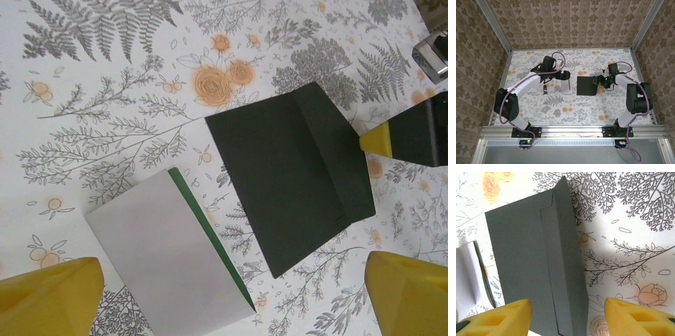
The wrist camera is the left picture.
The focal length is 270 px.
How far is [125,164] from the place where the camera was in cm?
23.4

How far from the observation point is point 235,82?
0.299 meters

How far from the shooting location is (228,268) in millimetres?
195

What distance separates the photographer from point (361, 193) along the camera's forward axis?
1.120 feet

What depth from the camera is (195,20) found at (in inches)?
11.59

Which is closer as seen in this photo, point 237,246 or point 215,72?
point 237,246

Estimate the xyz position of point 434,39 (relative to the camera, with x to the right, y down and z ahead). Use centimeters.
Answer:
(19.4, -12.1, 25.2)

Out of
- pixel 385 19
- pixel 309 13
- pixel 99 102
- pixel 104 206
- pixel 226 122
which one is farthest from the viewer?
pixel 385 19

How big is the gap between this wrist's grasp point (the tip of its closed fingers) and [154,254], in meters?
0.128

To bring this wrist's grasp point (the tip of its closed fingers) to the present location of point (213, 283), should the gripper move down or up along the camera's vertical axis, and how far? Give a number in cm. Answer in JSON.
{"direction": "down", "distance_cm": 4.9}

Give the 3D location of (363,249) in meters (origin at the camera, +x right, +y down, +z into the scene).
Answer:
(0.164, 0.097, 0.325)

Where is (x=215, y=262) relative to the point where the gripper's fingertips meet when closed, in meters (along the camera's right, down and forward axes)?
(-0.009, 0.032, 0.100)

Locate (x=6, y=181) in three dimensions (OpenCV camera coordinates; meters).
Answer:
(-0.161, 0.010, 0.197)

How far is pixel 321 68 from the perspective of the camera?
36.1 centimetres

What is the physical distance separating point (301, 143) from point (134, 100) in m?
0.187

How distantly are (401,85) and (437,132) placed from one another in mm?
242

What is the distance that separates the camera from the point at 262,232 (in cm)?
27.2

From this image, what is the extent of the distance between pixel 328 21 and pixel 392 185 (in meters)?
0.249

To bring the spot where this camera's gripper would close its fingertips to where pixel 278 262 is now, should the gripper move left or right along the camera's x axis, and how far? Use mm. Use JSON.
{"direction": "right", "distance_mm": 50}

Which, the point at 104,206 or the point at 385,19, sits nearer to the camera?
the point at 104,206

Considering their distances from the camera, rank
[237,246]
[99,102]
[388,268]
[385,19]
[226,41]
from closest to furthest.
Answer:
1. [388,268]
2. [99,102]
3. [237,246]
4. [226,41]
5. [385,19]

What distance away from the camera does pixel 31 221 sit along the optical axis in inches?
7.81

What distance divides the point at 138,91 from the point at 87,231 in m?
0.130

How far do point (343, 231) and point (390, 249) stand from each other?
0.265 feet

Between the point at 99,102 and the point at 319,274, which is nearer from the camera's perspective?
the point at 99,102

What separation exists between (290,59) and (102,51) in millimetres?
218

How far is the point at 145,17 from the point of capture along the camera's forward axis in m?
0.270
